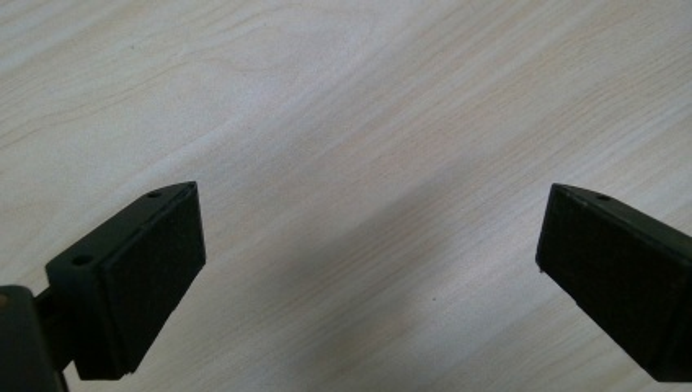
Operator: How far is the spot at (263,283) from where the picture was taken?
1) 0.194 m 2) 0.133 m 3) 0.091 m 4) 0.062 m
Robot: 2
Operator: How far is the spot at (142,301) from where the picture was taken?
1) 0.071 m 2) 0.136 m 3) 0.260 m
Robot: 1
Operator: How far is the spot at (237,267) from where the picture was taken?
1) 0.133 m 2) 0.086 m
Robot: 1
